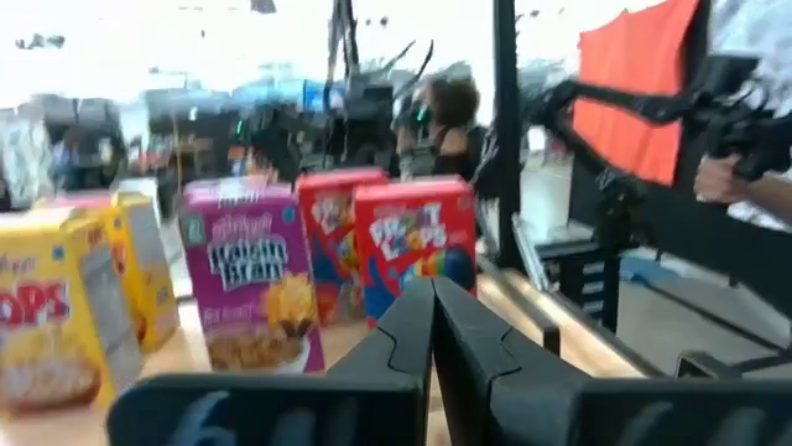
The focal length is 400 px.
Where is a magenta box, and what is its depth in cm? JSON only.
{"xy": [249, 291], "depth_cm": 26.3}
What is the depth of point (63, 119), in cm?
417.7
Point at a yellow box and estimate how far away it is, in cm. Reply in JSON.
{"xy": [50, 323], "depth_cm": 25.1}
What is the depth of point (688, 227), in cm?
331.9
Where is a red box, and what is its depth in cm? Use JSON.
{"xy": [415, 236], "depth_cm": 25.2}
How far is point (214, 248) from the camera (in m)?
0.25
